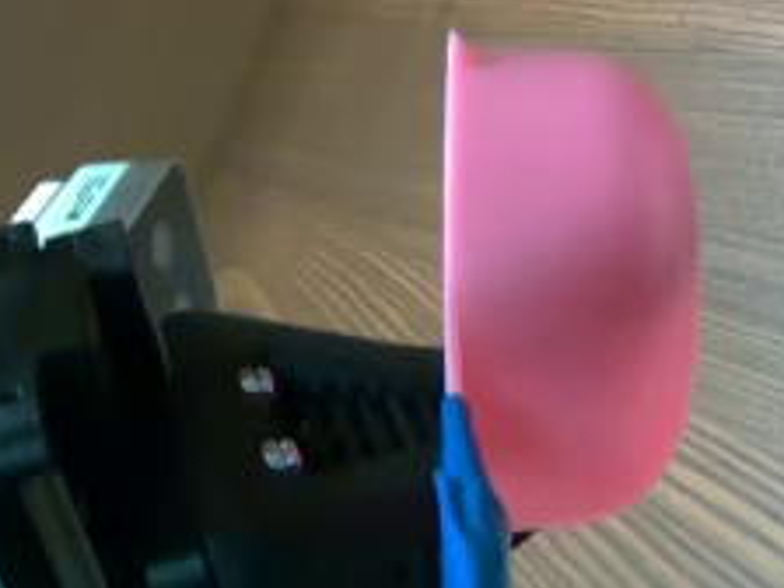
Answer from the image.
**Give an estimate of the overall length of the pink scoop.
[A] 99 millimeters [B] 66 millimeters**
B

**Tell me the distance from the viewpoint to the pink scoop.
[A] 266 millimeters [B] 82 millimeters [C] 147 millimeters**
C

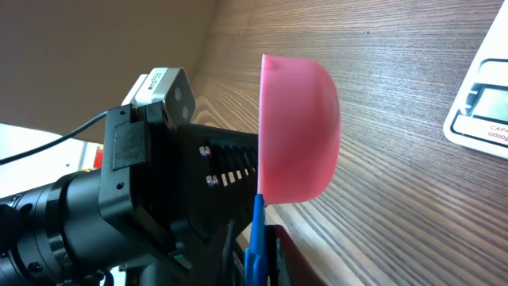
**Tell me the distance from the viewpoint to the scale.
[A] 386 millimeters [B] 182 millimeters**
B

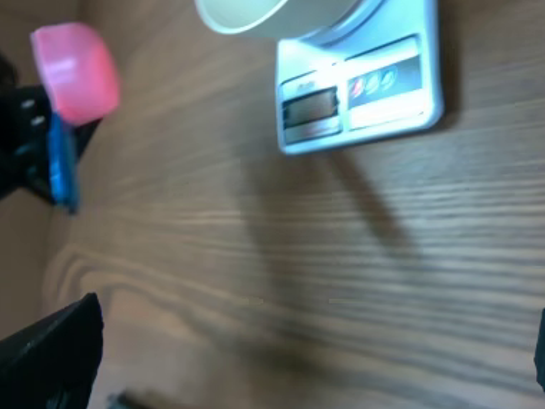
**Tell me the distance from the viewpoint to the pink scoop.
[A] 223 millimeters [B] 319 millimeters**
B

